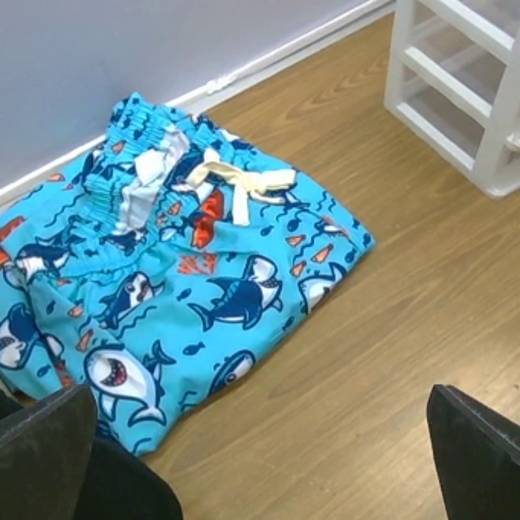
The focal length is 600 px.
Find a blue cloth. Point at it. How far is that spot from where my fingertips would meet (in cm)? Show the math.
Where the fingertips would meet: pixel (259, 400), depth ≈ 14.9 cm
Blue cloth: pixel (122, 282), depth ≈ 50.9 cm
Forward = object depth − fingertip depth = 50.9 − 14.9 = 36.0 cm
Right of the fingertips ≈ -13.2 cm
Down from the fingertips ≈ -5.4 cm
Total distance = √(forward² + right² + down²) = √(36.0² + (-13.2)² + (-5.4)²) = 38.7 cm
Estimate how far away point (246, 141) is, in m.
0.614
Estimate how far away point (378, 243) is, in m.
0.546
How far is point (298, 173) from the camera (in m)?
0.558
